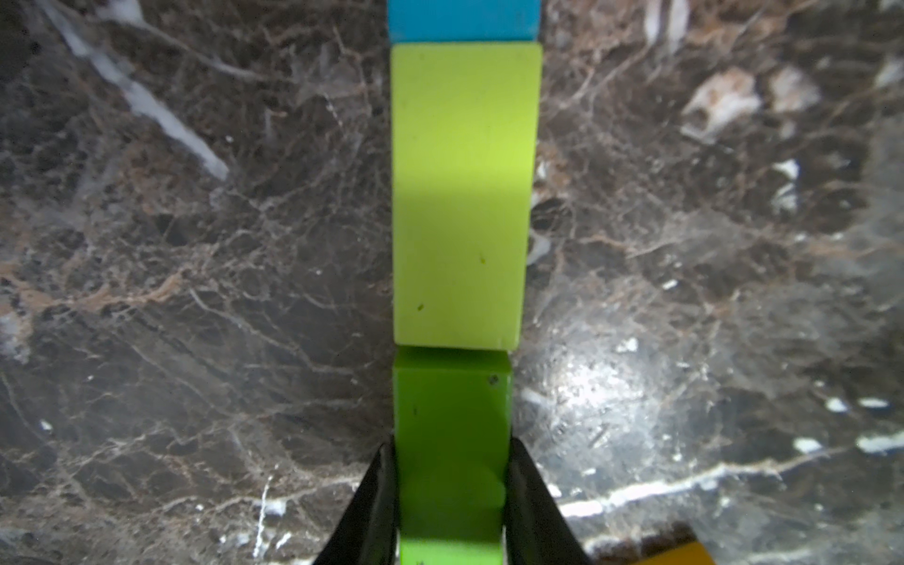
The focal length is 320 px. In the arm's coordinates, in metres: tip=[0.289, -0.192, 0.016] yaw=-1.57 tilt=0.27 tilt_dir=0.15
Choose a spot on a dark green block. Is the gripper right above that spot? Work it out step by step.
Dark green block: at (450, 391)
Going straight down, the gripper lands at: (444, 453)
Error right in the picture ≈ 0.002 m
Error up in the picture ≈ 0.027 m
Picture right, in the arm's axes = (cos(yaw), sin(yaw)) = (cos(-1.57), sin(-1.57)) = (0.001, -1.000)
Picture up, in the arm's axes = (-sin(yaw), cos(yaw)) = (1.000, 0.001)
Move = error right × picture right + error up × picture up = 0.002 × (0.001, -1.000) + 0.027 × (1.000, 0.001) = (0.027, -0.002) m
Target = tip + move = (0.289, -0.192) + (0.027, -0.002) = (0.316, -0.194) m
Length of the move = √(0.027² + (-0.002)²) = 0.027 m
Lined up (within 0.02 m)? 0.027 ≥ 0.02, so no
